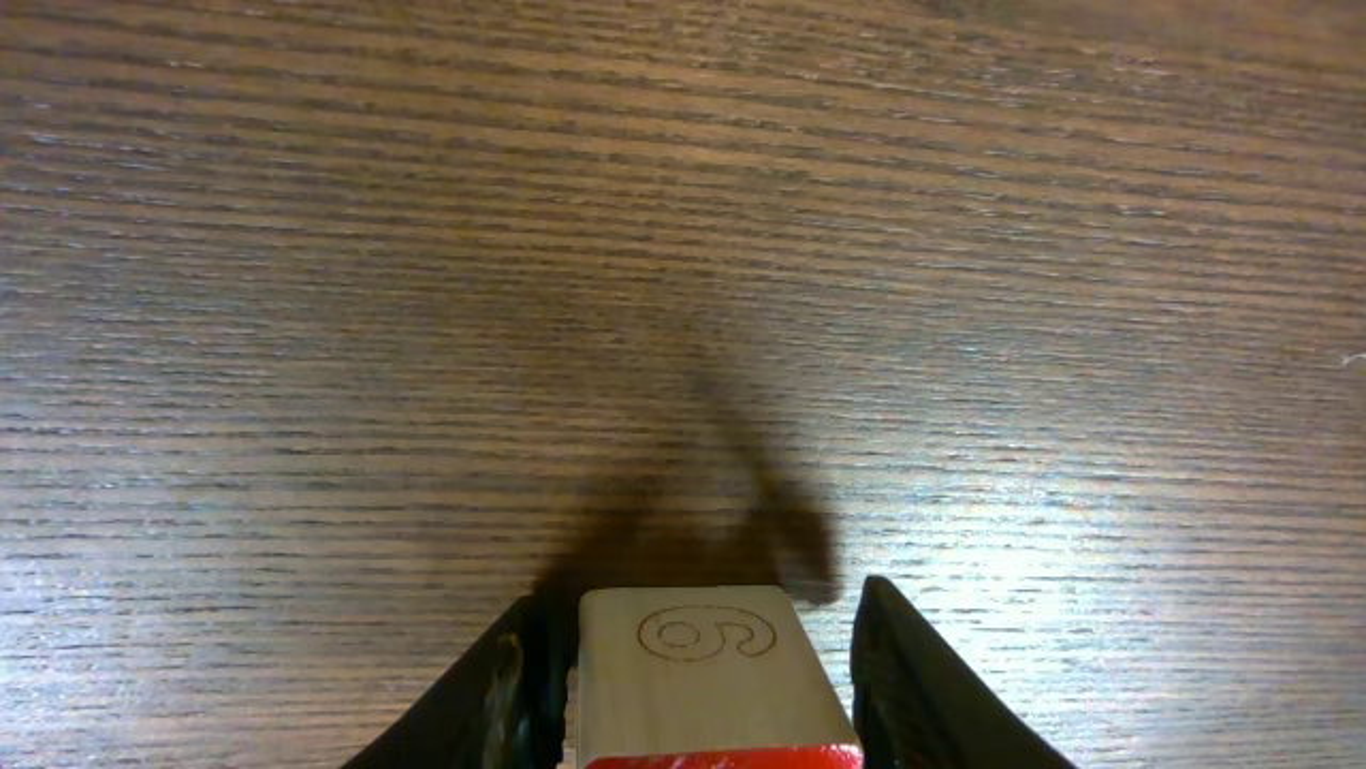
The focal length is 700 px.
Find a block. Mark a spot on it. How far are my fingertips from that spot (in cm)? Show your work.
Where the fingertips would meet: pixel (677, 631), depth: about 9.5 cm
Block: pixel (705, 684), depth: about 7.9 cm
Ahead = object depth - fingertip depth = 7.9 - 9.5 = -1.6 cm
Right of the fingertips: about 0.3 cm
Down from the fingertips: about 0.0 cm
Total distance = sqrt(ahead^2 + right^2 + down^2) = sqrt((-1.6)^2 + 0.3^2 + 0.0^2) = 1.6 cm
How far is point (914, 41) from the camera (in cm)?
8.3
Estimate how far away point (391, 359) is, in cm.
8.6
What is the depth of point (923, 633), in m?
0.08
